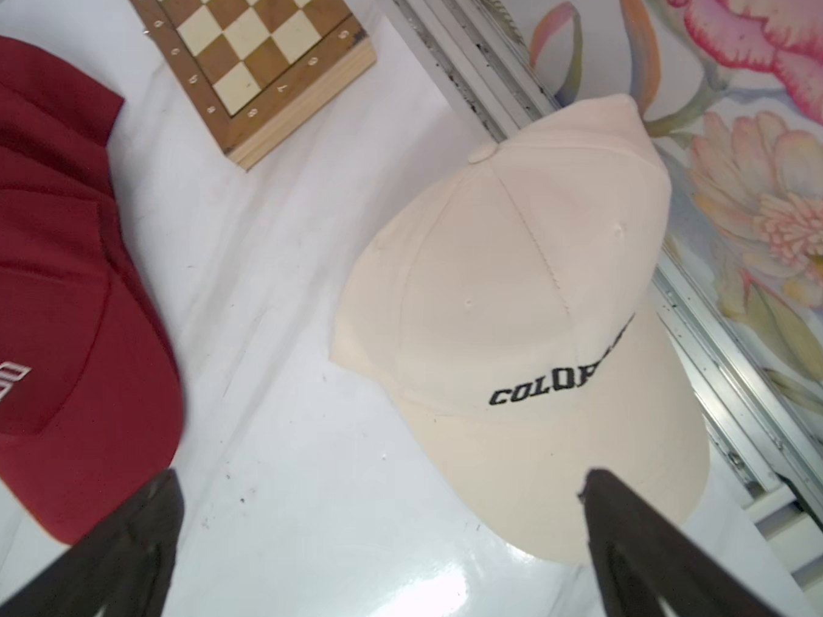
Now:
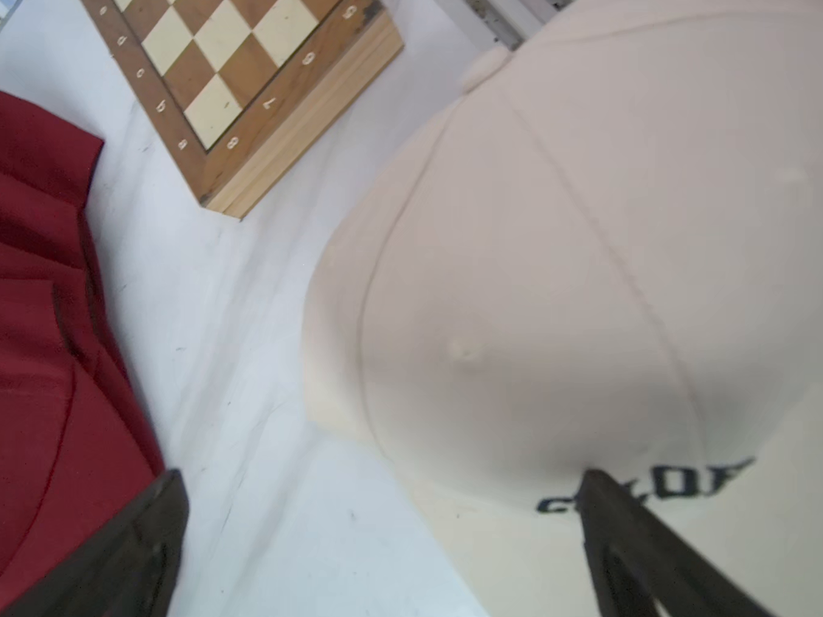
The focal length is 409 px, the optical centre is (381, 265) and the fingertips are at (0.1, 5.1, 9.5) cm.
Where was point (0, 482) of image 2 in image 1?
[54, 350]
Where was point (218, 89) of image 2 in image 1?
[242, 73]
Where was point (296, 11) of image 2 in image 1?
[305, 26]
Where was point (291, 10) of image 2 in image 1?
[301, 25]
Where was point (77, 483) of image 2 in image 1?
[111, 358]
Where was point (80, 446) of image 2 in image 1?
[113, 331]
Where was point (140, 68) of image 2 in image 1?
[175, 48]
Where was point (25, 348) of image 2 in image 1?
[76, 252]
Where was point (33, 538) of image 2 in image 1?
[75, 396]
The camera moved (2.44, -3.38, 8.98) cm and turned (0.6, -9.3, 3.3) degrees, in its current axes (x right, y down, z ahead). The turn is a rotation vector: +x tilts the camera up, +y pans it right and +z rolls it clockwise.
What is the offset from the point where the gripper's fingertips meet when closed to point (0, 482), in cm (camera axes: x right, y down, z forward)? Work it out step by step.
Same point in image 1: (54, 350)
Lens distortion: small
With the camera's turn undone = (54, 350) rotated by (-0.6, 9.3, -3.3) degrees = (155, 360)
Disparity in x = 155 − 0 = 155 px
Pixels from centre = 155 − 381 = -226 px
Depth = (focal length × move right − pixels from centre × move ahead) ÷ disparity = (409 × 2.44 − (-226) × 8.98) ÷ 155 = (997.96 − (-2029.48)) ÷ 155 = 3027.44 ÷ 155 = 19.5 cm
Right of the camera ≈ -18.2 cm
Down from the camera ≈ 9.8 cm
From the fingertips = (right, down, depth) − fingertips = (-18.2, 9.8, 19.5) − (0.1, 5.1, 9.5) = (-18.3, 4.7, 10.0) cm
If I closed now, would that point be between the fingertips? no
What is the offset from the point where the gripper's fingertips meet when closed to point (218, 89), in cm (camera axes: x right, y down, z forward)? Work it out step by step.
Same point in image 1: (242, 73)
Lens distortion: small
With the camera's turn undone = (242, 73) rotated by (-0.6, 9.3, -3.3) degrees = (303, 92)
Disparity in x = 303 − 218 = 85 px
Pixels from centre = 303 − 381 = -78 px
Depth = (focal length × move right − pixels from centre × move ahead) ÷ disparity = (409 × 2.44 − (-78) × 8.98) ÷ 85 = (997.96 − (-700.44)) ÷ 85 = 1698.4 ÷ 85 = 20.0 cm
Right of the camera ≈ -7.9 cm
Down from the camera ≈ -8.0 cm
From the fingertips = (right, down, depth) − fingertips = (-7.9, -8.0, 20.0) − (0.1, 5.1, 9.5) = (-8.0, -13.1, 10.5) cm
If I closed now, would that point be between the fingertips? no
